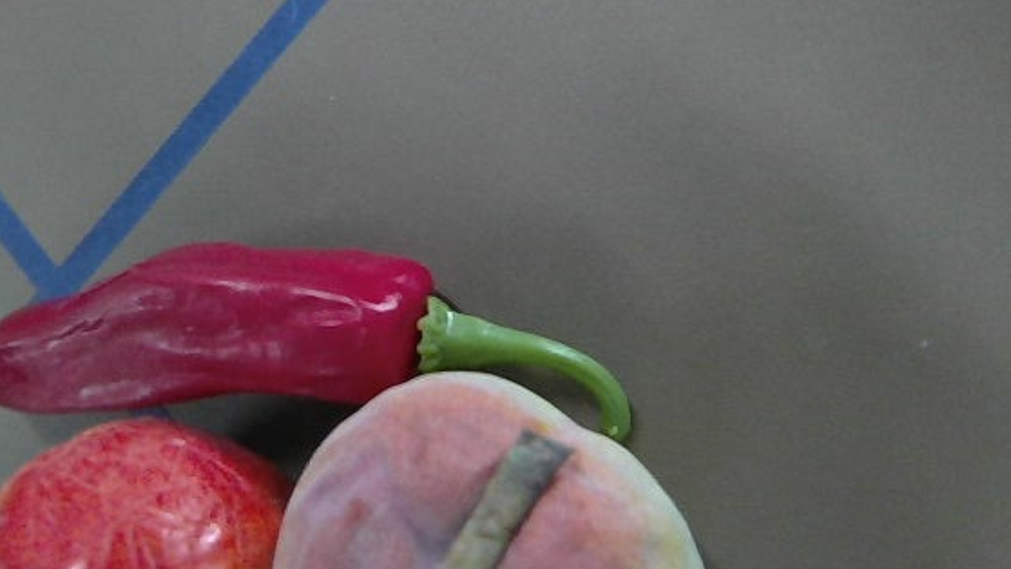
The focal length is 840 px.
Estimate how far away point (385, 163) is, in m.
0.221
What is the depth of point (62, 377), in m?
0.213
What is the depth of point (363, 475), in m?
0.153
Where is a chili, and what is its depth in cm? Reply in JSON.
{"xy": [207, 319], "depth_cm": 19.1}
